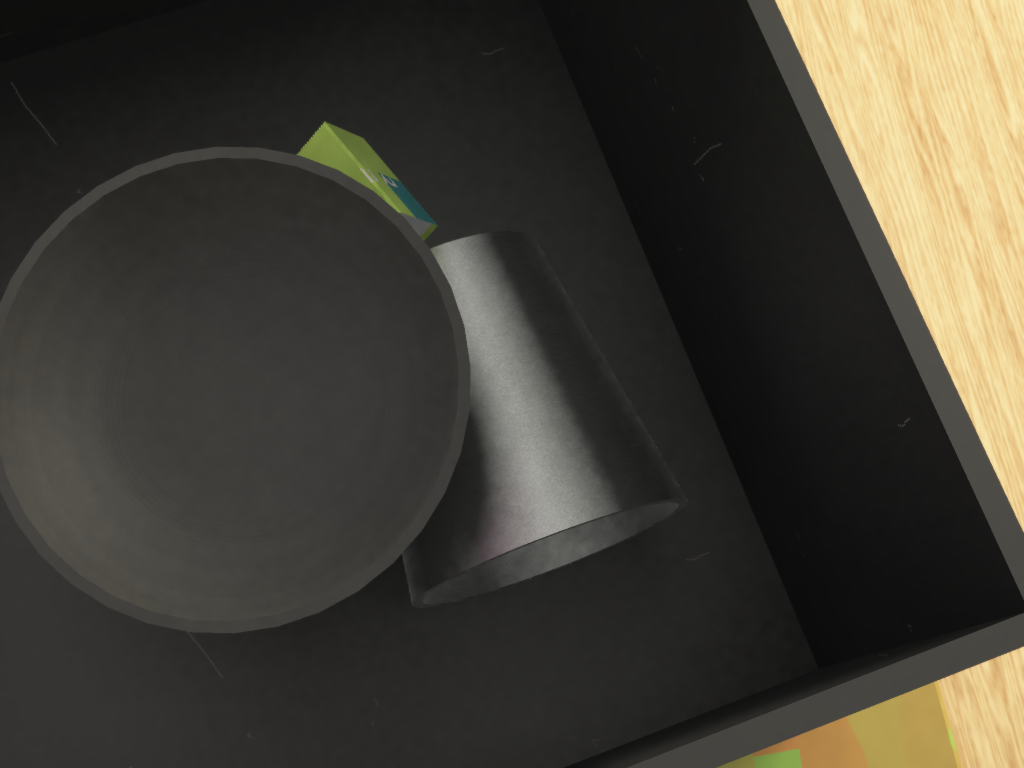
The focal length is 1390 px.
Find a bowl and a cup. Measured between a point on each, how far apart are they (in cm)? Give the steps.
Bowl: at (228, 389), depth ≈ 37.5 cm
Cup: at (532, 435), depth ≈ 37.0 cm
Difference across the image ≈ 8.3 cm
Depth difference = 37.5 − 37.0 = 0.5 cm
Total distance = √(difference across the image² + depth difference²) = √(8.3² + 0.5²) = 8.3 cm
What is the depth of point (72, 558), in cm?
34.6
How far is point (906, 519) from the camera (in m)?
0.322
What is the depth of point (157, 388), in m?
0.376
